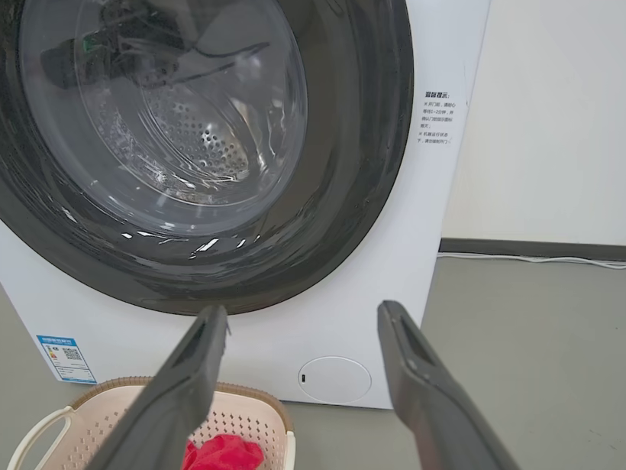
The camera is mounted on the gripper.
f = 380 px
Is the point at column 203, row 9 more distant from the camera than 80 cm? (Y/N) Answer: N
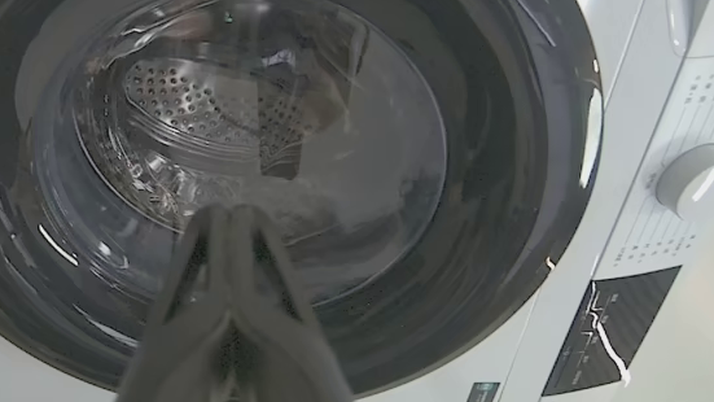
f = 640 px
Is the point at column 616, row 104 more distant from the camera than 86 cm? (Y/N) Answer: N
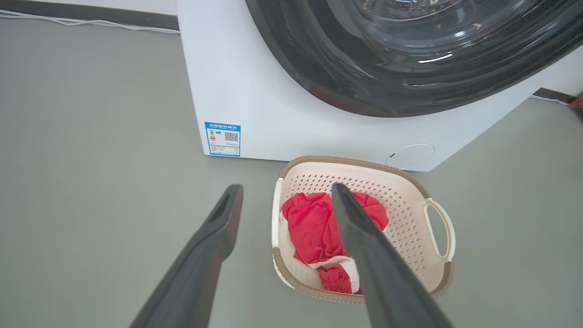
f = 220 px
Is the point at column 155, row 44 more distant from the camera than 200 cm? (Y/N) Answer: N
